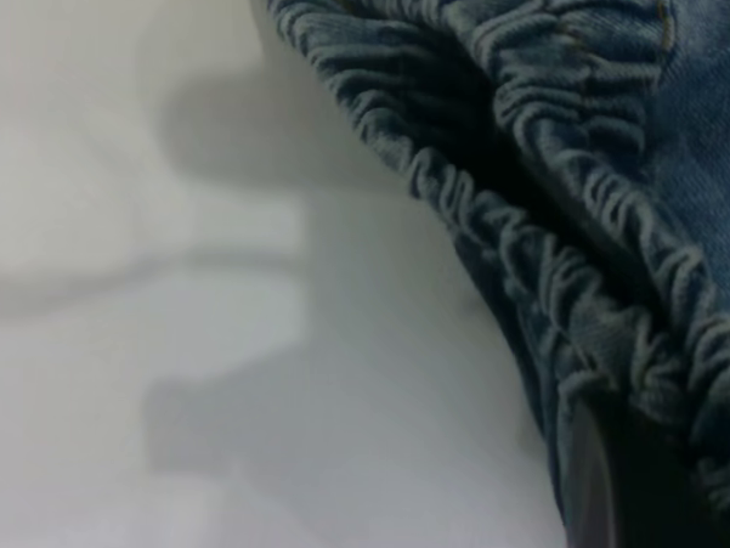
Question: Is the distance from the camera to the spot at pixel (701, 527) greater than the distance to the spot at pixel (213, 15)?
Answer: Nope

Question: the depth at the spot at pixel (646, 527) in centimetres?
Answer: 8.8cm

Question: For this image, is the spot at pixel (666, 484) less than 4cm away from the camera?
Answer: Nope

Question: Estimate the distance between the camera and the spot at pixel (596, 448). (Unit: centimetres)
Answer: 11.2cm

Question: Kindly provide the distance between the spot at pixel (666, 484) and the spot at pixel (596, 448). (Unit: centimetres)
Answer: 1.5cm

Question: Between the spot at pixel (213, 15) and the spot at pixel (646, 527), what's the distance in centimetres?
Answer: 22.1cm

